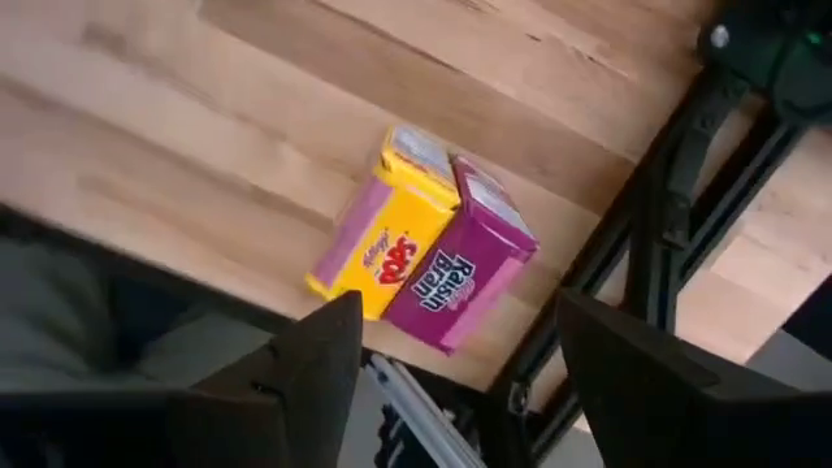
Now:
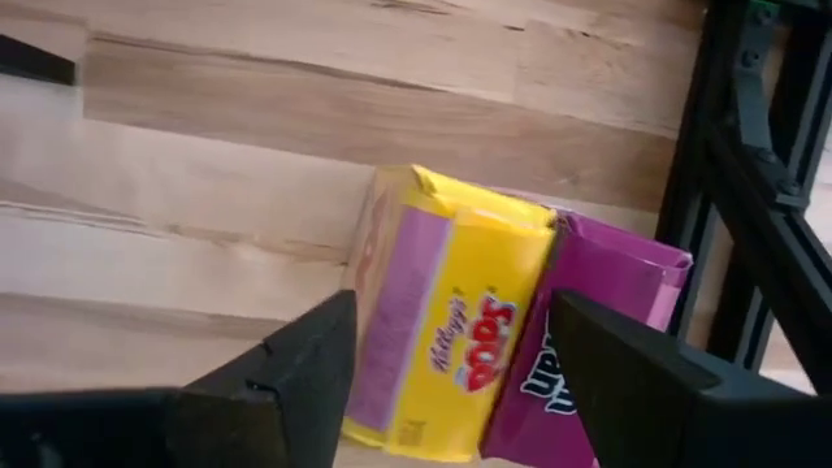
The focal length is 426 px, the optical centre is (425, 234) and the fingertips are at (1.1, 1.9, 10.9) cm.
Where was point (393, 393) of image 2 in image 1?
[338, 270]
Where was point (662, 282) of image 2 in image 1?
[510, 256]
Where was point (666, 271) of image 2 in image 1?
[515, 250]
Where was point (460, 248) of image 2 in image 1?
[394, 206]
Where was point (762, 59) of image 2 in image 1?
[718, 124]
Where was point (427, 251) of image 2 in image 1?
[376, 201]
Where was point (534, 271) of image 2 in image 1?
[437, 230]
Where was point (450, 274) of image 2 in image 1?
[385, 218]
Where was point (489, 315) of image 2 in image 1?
[401, 246]
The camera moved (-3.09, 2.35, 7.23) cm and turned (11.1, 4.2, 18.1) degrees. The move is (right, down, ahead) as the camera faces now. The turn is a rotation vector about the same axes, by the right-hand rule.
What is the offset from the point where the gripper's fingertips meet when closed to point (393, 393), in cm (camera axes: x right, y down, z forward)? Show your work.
Same point in image 1: (338, 270)
Lens distortion: small
Without the rotation = (338, 270) rotated by (-11.1, -4.2, -18.1) degrees = (331, 388)
Shift in x = 331 - 393 = -62 px
Pixels from centre = 331 - 425 = -94 px
Depth = (focal length · move right - pixels from centre · move ahead) / shift = (426 · (-3.09) - (-94) · 7.23) / (-62) = (-1316.34 - (-679.62)) / (-62) = -636.72 / (-62) = 10.3 cm
Right of the camera = (x - centre x) · depth / focal length = (393 - 425) · 10.3 / 426 = -0.8 cm
Down from the camera = (y - centre y) · depth / focal length = (393 - 234) · 10.3 / 426 = 3.8 cm
Offset = (right, down, depth) - fingertips = (-0.8, 3.8, 10.3) - (1.1, 1.9, 10.9) = (-1.9, 1.9, -0.6) cm
Between the fingers? maybe
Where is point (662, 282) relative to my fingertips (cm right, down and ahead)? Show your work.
Same point in image 1: (510, 256)
Lens distortion: small
Without the rotation = (510, 256) rotated by (-11.1, -4.2, -18.1) degrees = (496, 315)
Shift in x = 496 - 662 = -166 px
Pixels from centre = 496 - 425 = 71 px
Depth = (focal length · move right - pixels from centre · move ahead) / shift = (426 · (-3.09) - 71 · 7.23) / (-166) = (-1316.34 - 513.33) / (-166) = -1829.67 / (-166) = 11.0 cm
Right of the camera = (x - centre x) · depth / focal length = (662 - 425) · 11.0 / 426 = 6.1 cm
Down from the camera = (y - centre y) · depth / focal length = (282 - 234) · 11.0 / 426 = 1.2 cm
Offset = (right, down, depth) - fingertips = (6.1, 1.2, 11.0) - (1.1, 1.9, 10.9) = (5.0, -0.7, 0.1) cm
Between the fingers? no
